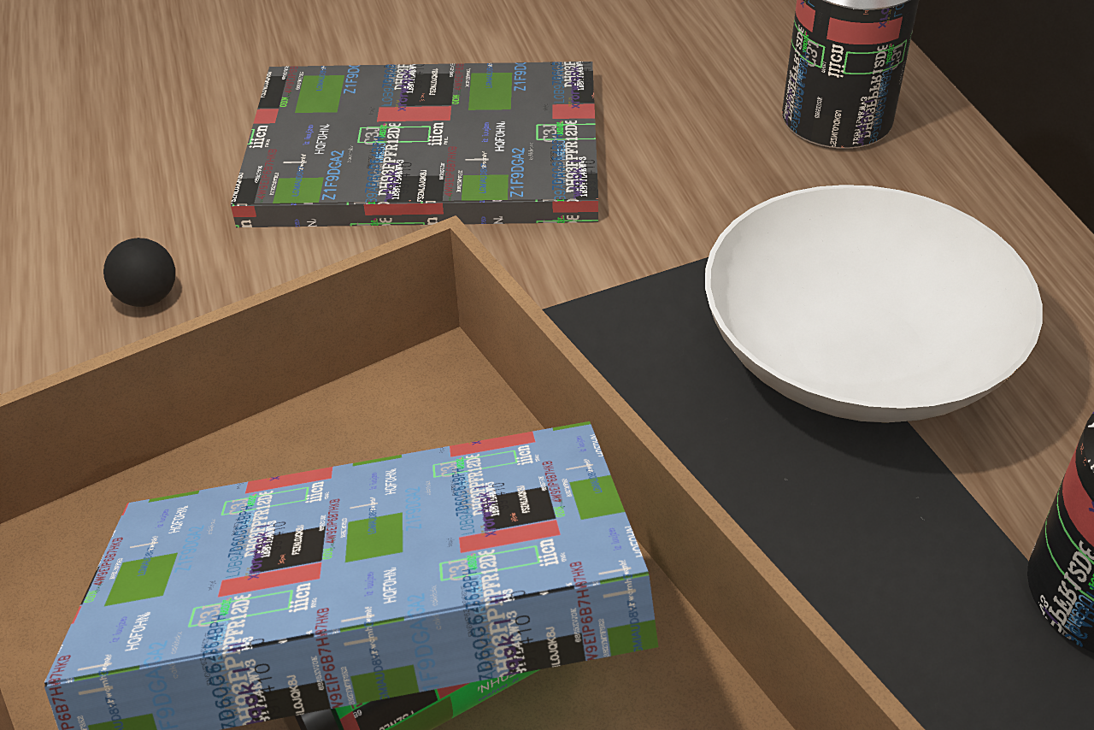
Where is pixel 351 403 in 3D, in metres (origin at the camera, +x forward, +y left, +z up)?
(0.683, 0.105, -0.020)

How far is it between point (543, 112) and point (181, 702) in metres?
0.519

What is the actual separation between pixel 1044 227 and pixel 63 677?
0.616 metres

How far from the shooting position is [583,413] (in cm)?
61.1

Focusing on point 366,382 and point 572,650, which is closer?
point 572,650

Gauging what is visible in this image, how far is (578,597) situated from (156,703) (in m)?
0.145

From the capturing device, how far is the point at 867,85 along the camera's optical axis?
0.799 m

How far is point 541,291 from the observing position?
74.7cm

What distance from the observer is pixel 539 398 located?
65.6 cm

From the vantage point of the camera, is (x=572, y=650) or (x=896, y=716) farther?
(x=896, y=716)

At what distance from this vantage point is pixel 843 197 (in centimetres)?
73.5

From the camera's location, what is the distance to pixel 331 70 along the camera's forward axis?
0.885m

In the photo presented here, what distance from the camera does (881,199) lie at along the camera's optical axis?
733 mm

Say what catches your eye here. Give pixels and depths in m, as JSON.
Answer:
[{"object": "book", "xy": [355, 586], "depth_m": 0.448}, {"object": "ball", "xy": [139, 272], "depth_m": 0.717}]

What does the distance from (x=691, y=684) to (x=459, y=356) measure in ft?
0.771

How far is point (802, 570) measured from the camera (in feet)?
1.985

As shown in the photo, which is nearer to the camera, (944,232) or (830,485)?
(830,485)

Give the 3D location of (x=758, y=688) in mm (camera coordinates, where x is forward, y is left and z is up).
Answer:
(558, -93, -142)
